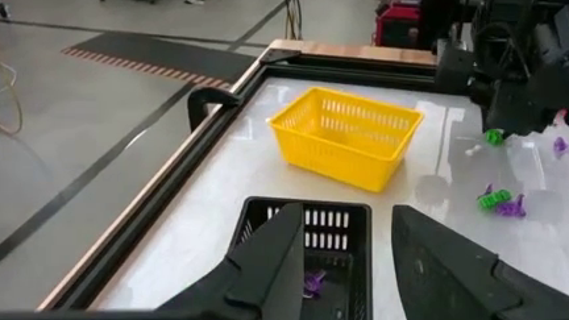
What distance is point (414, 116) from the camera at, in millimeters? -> 492 mm
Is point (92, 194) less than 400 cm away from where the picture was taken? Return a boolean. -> True
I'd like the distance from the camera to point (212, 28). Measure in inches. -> 134.6 in
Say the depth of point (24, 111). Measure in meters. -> 2.468 m
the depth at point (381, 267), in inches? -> 15.1 in
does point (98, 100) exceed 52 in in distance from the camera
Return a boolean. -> True
